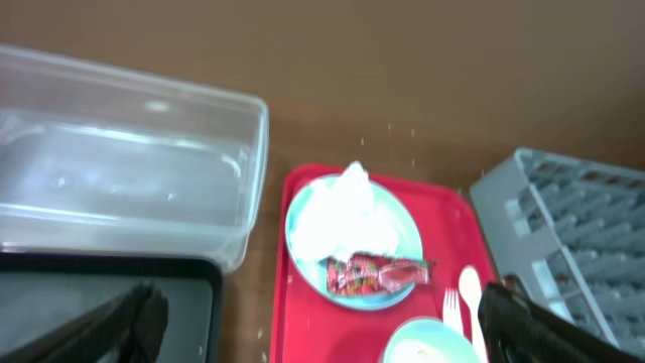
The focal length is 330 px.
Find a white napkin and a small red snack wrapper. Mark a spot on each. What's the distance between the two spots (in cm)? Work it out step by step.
White napkin: at (346, 222), depth: about 44.4 cm
Small red snack wrapper: at (373, 275), depth: about 39.1 cm
Difference across the image: about 6.5 cm
Depth difference = 44.4 - 39.1 = 5.3 cm
Distance = sqrt(difference across the image^2 + depth difference^2) = sqrt(6.5^2 + 5.3^2) = 8.4 cm
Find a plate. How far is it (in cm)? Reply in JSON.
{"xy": [426, 331], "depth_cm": 35.3}
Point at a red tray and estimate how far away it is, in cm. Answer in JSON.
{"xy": [326, 333], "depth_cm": 35.9}
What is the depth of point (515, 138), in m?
0.672
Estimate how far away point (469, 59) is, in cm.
52.0
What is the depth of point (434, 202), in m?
0.517
